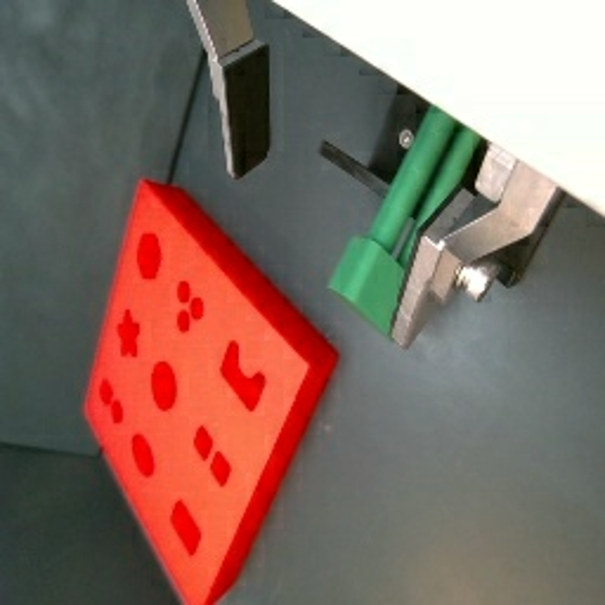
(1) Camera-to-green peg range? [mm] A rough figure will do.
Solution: Approx. 186 mm.
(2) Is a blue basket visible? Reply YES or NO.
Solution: NO.
